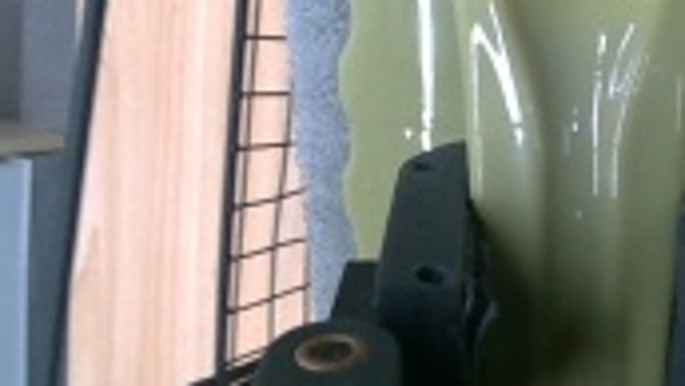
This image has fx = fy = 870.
Seen from the camera, point <527, 244> lies at a depth of 8.6 centimeters.
Checking point <571, 360> against point <29, 109>, the farther from the camera turns out to be point <29, 109>.
Between point <679, 181> and point <109, 324>, the one more in the foreground is point <679, 181>.
A string stretched from point <29, 352> to point <571, 360> would measure 145.8 centimeters.
The distance of point <527, 244> from point <29, 109> is about 153.4 centimeters.
Comparing point <29, 352> and point <129, 284>, the smaller distance from the camera belongs to point <129, 284>.
